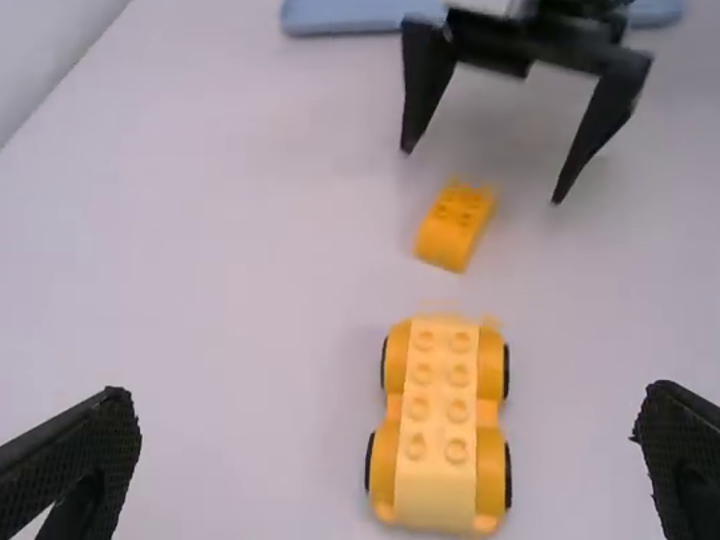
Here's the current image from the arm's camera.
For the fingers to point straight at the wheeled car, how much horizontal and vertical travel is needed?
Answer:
right 2.1 cm; down 9.4 cm
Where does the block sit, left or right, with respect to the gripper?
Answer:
right
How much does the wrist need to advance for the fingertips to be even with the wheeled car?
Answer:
8.4 cm
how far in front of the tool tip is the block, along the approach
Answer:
20.4 cm
